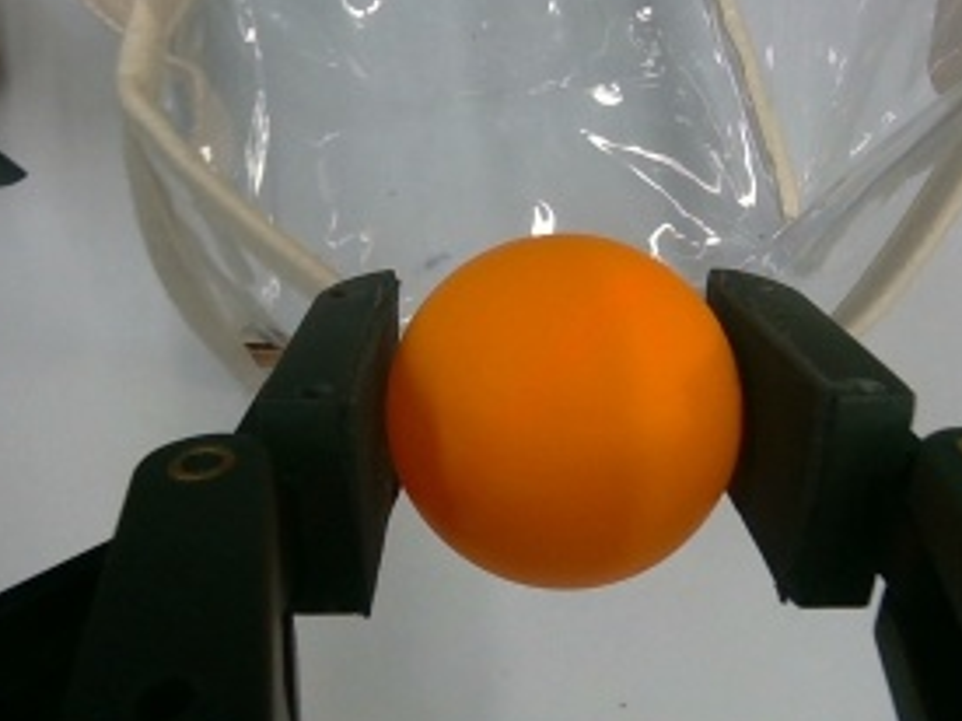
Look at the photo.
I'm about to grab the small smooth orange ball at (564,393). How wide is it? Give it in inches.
Just about 1.7 in.
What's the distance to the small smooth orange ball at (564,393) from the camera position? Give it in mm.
85 mm.
